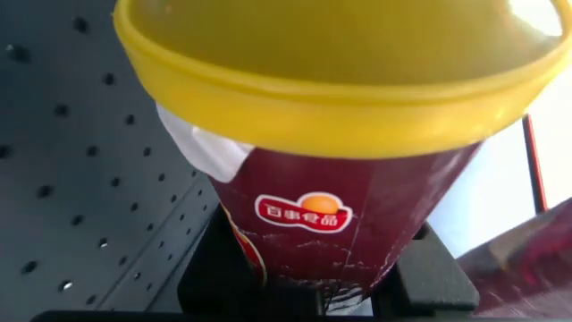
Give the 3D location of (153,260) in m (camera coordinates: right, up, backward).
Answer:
(-0.090, -0.063, -0.197)

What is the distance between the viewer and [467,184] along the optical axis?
31.6 centimetres

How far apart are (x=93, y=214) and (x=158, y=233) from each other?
61mm

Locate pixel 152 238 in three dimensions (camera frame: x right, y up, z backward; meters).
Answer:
(-0.086, -0.046, -0.189)

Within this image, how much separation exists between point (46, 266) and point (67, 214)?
0.02m

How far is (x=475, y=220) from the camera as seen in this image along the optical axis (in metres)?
0.28

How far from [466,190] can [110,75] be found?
32.6cm

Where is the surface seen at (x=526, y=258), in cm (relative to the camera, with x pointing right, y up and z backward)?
(11.7, -4.5, -14.5)

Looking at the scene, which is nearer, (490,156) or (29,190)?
(29,190)

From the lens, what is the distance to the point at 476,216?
28.5cm

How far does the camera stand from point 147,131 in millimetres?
158

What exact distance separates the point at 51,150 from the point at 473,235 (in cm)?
31.0

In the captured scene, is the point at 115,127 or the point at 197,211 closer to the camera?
the point at 115,127

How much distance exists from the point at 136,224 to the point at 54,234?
50mm

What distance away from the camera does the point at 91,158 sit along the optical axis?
5.04 inches

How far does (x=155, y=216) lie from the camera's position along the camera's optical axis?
0.19 metres

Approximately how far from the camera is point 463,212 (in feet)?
0.94

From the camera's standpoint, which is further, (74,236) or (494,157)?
(494,157)

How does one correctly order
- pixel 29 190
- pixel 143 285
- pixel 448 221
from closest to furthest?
pixel 29 190 → pixel 143 285 → pixel 448 221

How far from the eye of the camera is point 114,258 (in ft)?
0.53

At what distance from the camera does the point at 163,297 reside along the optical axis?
0.22m

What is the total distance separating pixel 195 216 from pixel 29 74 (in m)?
0.16

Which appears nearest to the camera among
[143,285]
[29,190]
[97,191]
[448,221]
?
[29,190]
